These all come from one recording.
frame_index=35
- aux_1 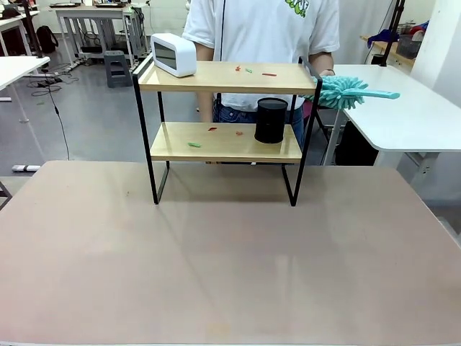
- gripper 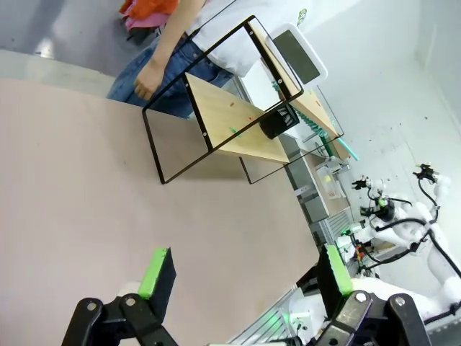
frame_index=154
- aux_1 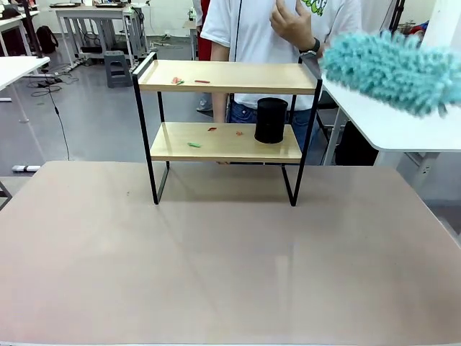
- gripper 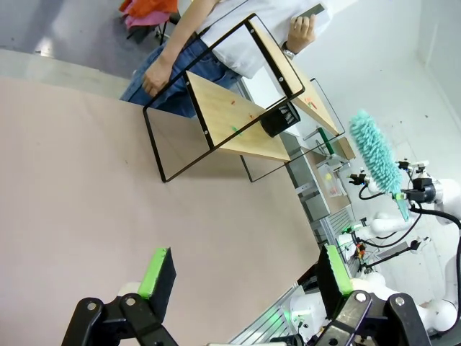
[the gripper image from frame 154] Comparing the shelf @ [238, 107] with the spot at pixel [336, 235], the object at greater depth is the spot at pixel [336, 235].
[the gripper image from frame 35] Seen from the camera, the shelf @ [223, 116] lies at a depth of 589 millimetres.
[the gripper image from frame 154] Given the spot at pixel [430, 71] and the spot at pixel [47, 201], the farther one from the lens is the spot at pixel [430, 71].
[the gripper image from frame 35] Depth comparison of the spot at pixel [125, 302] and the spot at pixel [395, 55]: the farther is the spot at pixel [395, 55].
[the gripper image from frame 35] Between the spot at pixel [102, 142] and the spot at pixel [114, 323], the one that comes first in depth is the spot at pixel [114, 323].
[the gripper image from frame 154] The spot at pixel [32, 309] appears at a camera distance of 249 millimetres.
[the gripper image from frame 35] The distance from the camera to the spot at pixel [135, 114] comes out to 597 millimetres.
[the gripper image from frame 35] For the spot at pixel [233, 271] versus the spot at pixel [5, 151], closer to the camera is the spot at pixel [5, 151].
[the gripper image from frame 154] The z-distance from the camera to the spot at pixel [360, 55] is 2656 millimetres.
